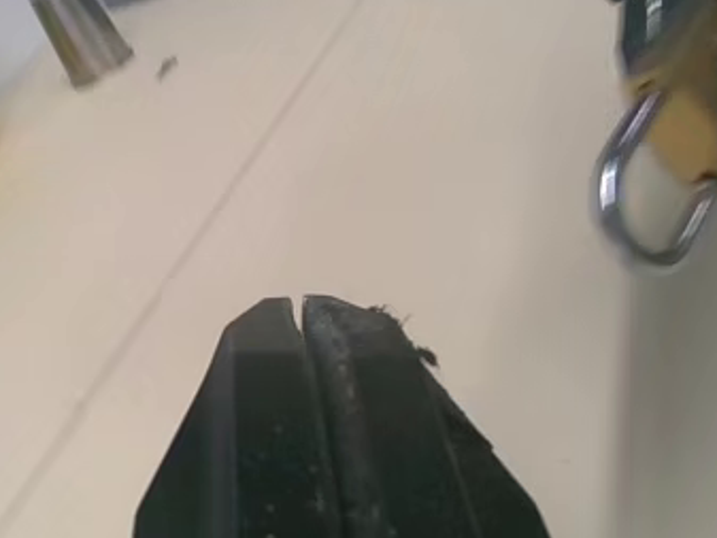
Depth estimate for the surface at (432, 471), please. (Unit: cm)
Maybe 6.7 cm.
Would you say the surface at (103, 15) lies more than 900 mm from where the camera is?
No
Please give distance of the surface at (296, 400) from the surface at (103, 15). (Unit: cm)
The distance is about 63.1 cm.
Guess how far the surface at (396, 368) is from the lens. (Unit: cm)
It's roughly 7.7 cm from the lens.
